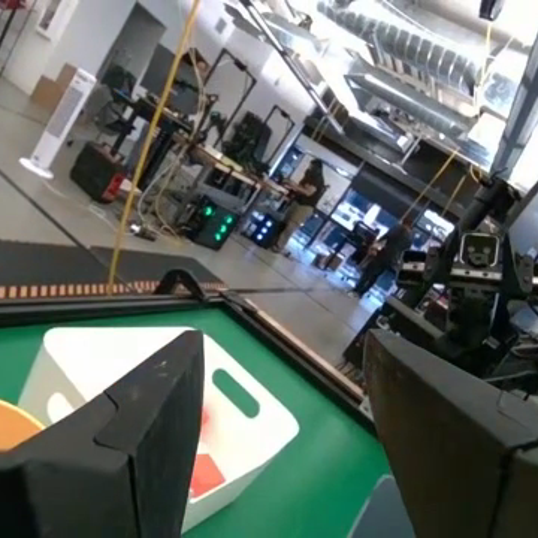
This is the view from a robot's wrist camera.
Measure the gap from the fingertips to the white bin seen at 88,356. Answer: 26.2 centimeters
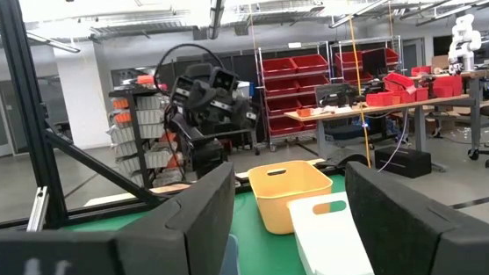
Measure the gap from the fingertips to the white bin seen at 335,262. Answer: 34.0 centimeters
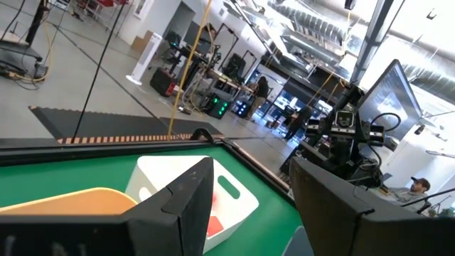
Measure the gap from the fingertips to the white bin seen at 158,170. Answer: 26.7 centimeters
